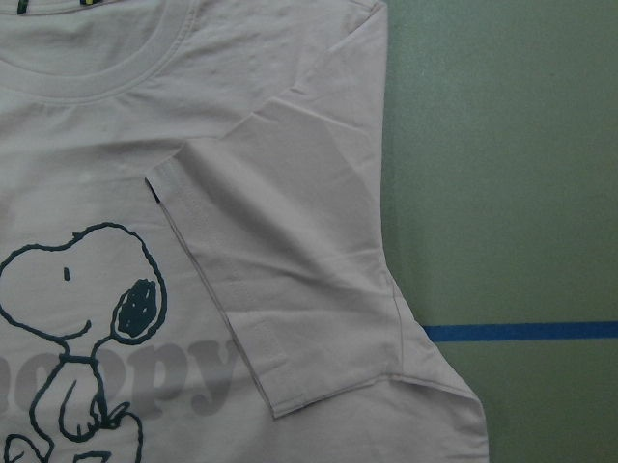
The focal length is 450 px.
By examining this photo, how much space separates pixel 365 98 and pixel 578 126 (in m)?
0.137

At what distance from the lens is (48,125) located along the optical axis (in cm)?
30.2

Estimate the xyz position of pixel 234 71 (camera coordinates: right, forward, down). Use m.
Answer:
(-0.051, 0.301, -0.107)

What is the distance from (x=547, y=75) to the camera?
29.1 cm

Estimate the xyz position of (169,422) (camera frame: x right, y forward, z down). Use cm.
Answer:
(-8.5, 27.1, 11.7)

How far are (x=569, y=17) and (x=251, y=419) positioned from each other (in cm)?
33.0

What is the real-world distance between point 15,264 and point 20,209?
0.036 metres

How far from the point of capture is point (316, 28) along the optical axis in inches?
11.89

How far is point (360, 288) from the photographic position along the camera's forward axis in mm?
273

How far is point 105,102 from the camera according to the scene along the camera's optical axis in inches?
11.89

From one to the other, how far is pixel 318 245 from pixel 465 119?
0.126 metres

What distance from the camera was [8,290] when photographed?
0.287 metres

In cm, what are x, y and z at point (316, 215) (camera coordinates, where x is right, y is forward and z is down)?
(0.4, 28.3, -0.9)

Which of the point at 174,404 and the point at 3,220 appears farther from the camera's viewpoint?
the point at 3,220

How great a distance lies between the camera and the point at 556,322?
0.269 meters

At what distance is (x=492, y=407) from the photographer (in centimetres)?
26.4

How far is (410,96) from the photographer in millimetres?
294

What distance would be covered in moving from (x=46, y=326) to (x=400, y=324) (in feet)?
0.727

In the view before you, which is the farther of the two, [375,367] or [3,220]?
[3,220]

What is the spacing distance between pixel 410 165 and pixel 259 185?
0.098m

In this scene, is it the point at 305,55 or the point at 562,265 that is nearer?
the point at 562,265
